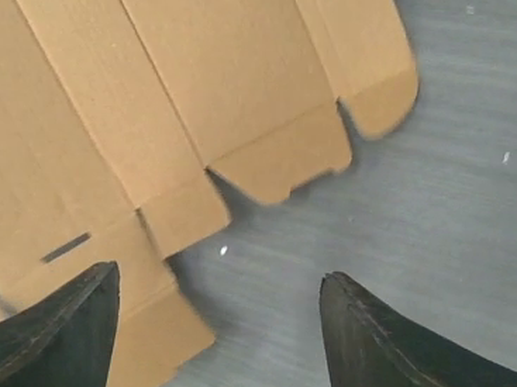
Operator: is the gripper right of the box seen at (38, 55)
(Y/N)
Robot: Y
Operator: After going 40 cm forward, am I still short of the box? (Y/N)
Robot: N
